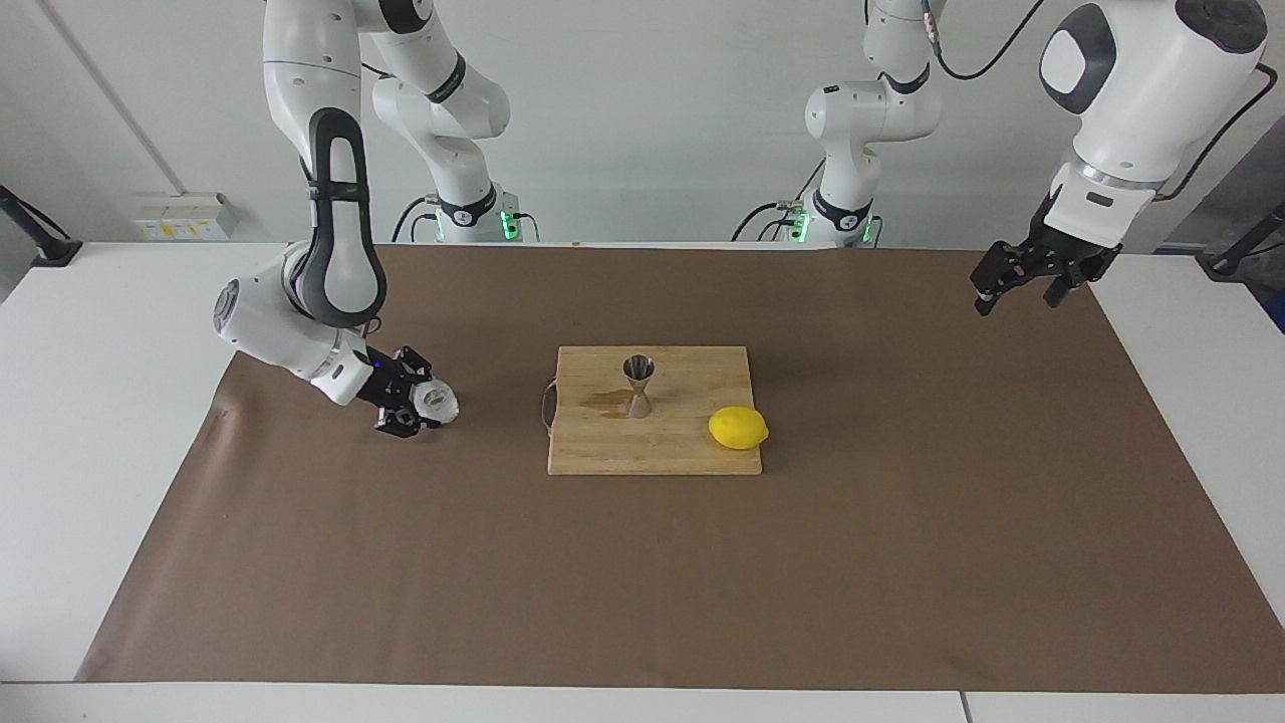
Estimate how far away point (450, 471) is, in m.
0.96
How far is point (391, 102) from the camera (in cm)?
110.8
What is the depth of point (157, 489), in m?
0.93
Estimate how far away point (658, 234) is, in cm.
205.4
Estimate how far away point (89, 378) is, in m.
1.04
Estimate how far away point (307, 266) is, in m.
0.74
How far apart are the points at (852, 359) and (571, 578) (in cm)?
60.5
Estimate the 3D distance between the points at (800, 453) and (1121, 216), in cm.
54.1
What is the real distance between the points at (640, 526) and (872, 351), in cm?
52.5
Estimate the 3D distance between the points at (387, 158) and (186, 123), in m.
0.52
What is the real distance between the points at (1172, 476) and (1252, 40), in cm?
74.9
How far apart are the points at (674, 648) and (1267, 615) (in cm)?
81.7
